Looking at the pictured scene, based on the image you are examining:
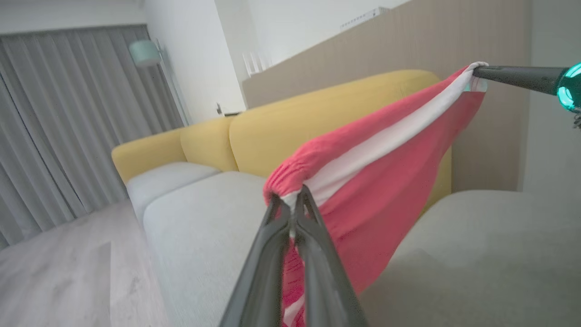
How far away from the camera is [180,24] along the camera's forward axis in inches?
78.63

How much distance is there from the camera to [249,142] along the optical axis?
4.002ft

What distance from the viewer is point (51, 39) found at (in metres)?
2.211

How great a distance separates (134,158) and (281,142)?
1875 mm

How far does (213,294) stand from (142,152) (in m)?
2.205

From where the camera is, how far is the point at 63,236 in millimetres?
1991

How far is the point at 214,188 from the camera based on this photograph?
3.480 feet

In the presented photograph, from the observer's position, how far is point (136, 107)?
9.062 ft

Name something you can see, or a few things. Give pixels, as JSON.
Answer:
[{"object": "garment", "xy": [377, 181]}]

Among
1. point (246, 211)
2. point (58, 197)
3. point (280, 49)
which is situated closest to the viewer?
point (246, 211)

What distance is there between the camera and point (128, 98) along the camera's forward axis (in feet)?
8.866

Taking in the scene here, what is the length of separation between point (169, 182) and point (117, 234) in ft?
2.639

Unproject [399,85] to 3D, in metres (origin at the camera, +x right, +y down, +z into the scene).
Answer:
(0.291, -0.235, 0.586)

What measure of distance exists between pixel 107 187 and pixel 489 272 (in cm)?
344.5

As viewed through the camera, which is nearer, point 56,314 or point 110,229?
point 56,314

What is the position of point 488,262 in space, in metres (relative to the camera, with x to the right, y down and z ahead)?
(0.302, 0.136, 0.325)

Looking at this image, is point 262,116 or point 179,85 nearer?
point 262,116

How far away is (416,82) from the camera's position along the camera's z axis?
0.596m
